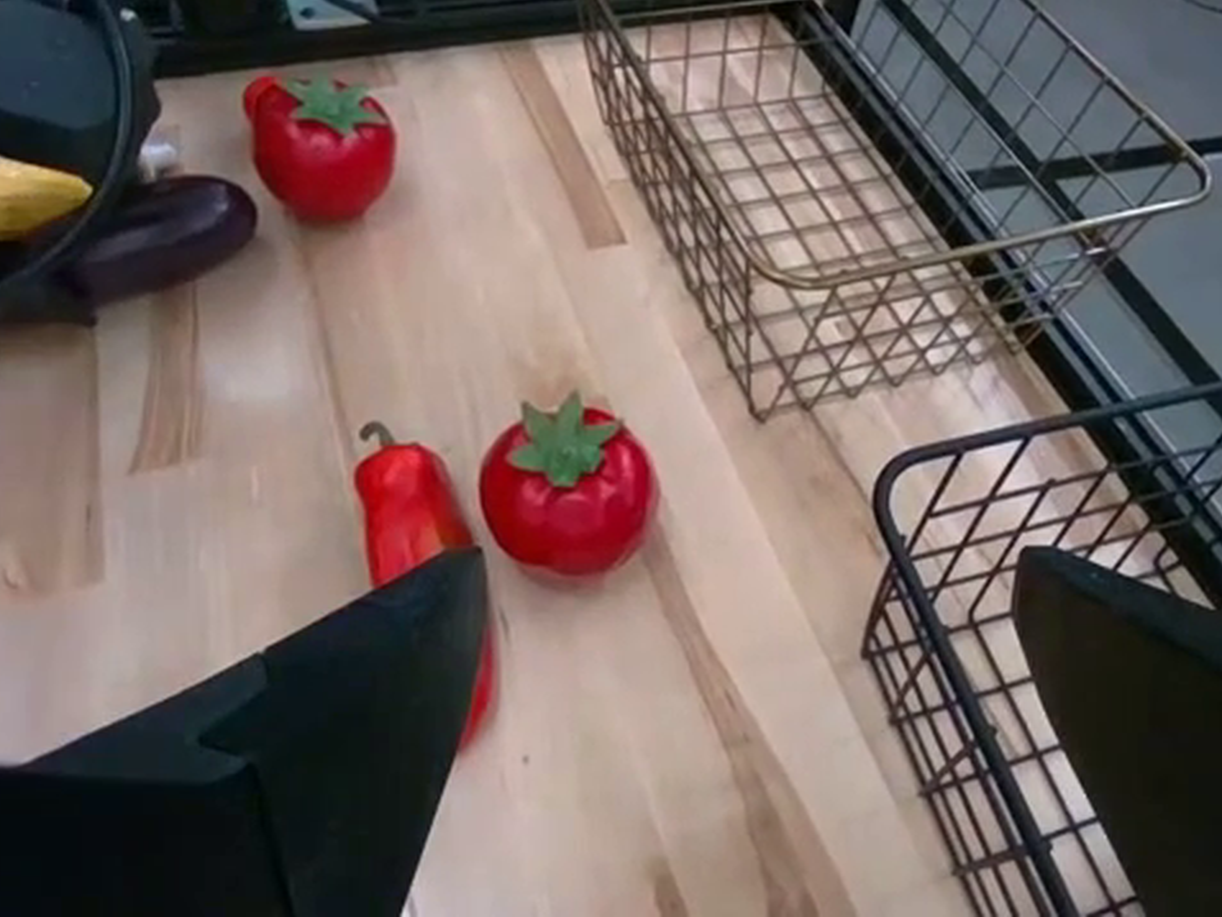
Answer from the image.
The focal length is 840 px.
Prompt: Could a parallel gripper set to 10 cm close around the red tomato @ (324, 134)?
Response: Yes

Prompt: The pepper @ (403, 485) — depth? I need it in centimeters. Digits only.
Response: 32.8

